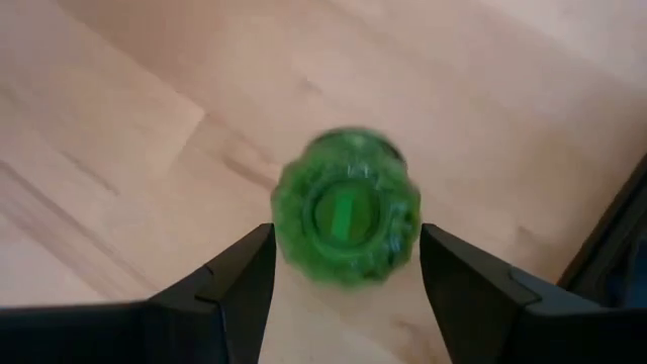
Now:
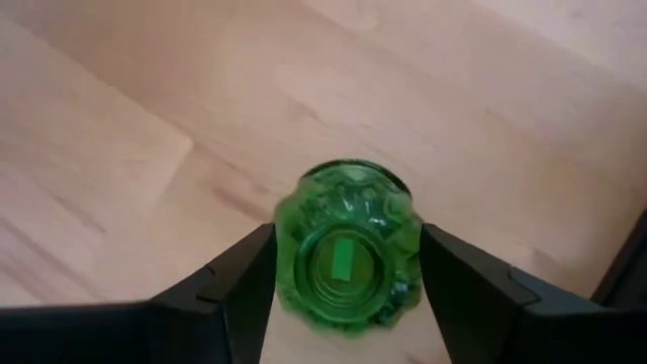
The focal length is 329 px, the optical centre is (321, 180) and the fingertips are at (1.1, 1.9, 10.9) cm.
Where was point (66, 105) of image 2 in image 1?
[82, 73]
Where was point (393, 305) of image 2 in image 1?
[387, 261]
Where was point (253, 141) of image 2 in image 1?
[262, 114]
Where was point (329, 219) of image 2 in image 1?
[333, 177]
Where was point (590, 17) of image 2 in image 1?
[585, 16]
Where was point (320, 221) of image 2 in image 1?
[325, 178]
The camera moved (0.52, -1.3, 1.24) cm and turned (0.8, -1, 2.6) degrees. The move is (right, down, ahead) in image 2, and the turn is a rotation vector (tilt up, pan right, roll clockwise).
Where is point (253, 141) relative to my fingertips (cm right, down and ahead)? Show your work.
Match in image 1: (262, 114)
Lens distortion: small
With the camera's turn undone = (262, 114) rotated by (-0.8, 1, -2.6) degrees = (265, 122)
Shift in y = 122 - 141 = -19 px
Pixels from centre = 122 - 180 = -58 px
Depth = (focal length * move down - pixels from centre * move ahead) / shift = (329 * (-1.3) - (-58) * 1.24) / (-19) = (-427.7 - (-71.92)) / (-19) = -355.78 / (-19) = 18.7 cm
Right of the camera = (x - centre x) * depth / focal length = (253 - 321) * 18.7 / 329 = -3.9 cm
Down from the camera = (y - centre y) * depth / focal length = (141 - 180) * 18.7 / 329 = -2.2 cm
Offset = (right, down, depth) - fingertips = (-3.9, -2.2, 18.7) - (1.1, 1.9, 10.9) = (-5.0, -4.1, 7.8) cm
Between the fingers? no
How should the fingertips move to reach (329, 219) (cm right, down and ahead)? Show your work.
Match in image 1: (333, 177)
Lens distortion: small
With the camera's turn undone = (333, 177) rotated by (-0.8, 1, -2.6) degrees = (339, 181)
Shift in y = 181 - 219 = -38 px
Pixels from centre = 181 - 180 = 1 px
Depth = (focal length * move down - pixels from centre * move ahead) / shift = (329 * (-1.3) - 1 * 1.24) / (-38) = (-427.7 - 1.24) / (-38) = -428.94 / (-38) = 11.3 cm
Right of the camera = (x - centre x) * depth / focal length = (329 - 321) * 11.3 / 329 = 0.3 cm
Down from the camera = (y - centre y) * depth / focal length = (219 - 180) * 11.3 / 329 = 1.3 cm
Offset = (right, down, depth) - fingertips = (0.3, 1.3, 11.3) - (1.1, 1.9, 10.9) = (-0.8, -0.6, 0.4) cm
Between the fingers? maybe
